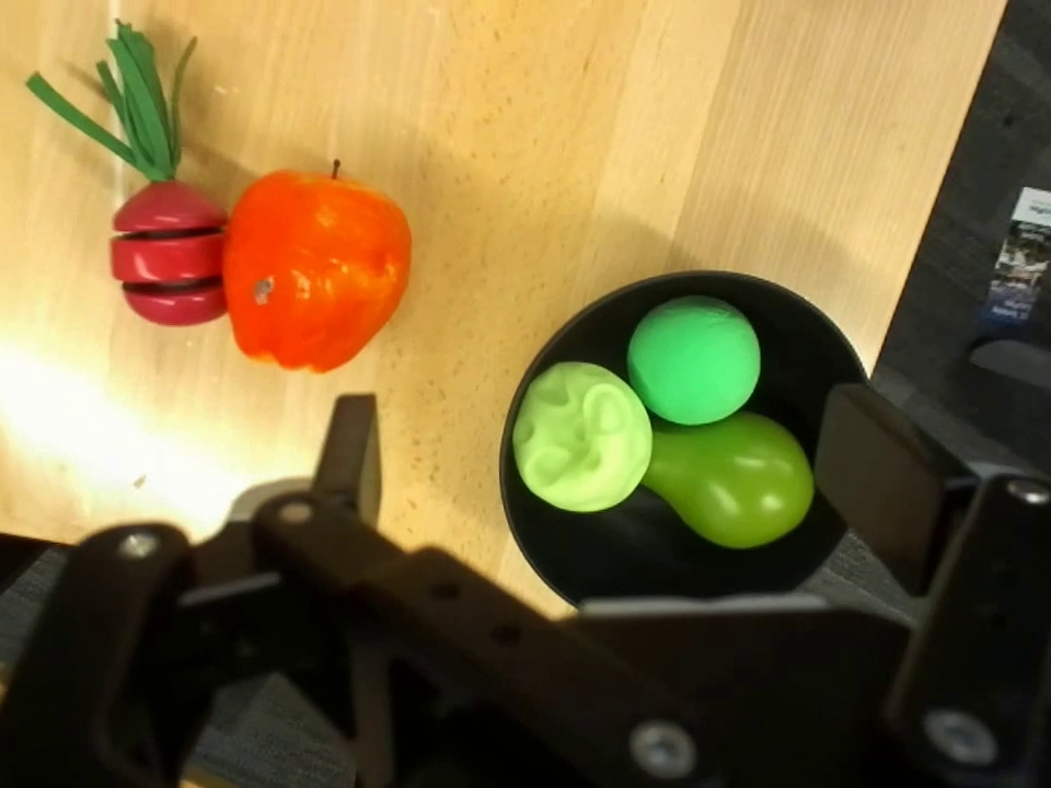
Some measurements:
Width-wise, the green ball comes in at 2.2 in.
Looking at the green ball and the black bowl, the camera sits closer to the green ball.
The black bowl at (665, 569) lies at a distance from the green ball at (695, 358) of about 5.1 in.
